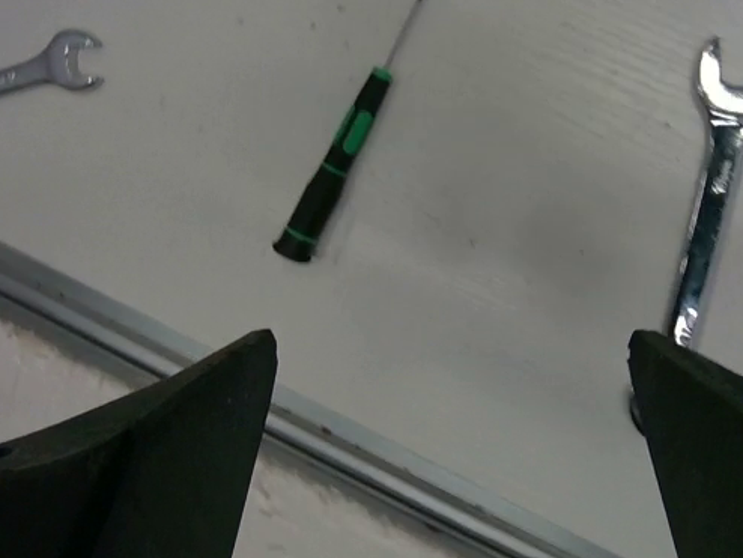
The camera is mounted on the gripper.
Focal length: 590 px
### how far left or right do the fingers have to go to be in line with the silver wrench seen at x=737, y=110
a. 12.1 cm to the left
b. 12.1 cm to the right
b.

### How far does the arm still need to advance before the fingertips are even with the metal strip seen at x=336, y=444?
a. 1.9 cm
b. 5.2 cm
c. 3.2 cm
b.

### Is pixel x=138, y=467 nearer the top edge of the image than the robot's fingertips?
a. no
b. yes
a.

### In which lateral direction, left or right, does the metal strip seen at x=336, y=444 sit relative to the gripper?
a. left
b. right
a.

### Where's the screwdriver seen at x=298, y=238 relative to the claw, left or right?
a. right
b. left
b.

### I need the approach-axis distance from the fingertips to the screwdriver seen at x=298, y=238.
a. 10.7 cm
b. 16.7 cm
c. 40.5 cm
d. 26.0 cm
a.

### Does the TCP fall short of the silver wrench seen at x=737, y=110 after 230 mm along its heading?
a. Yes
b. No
b.

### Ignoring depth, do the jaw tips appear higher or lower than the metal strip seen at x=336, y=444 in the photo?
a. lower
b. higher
b.

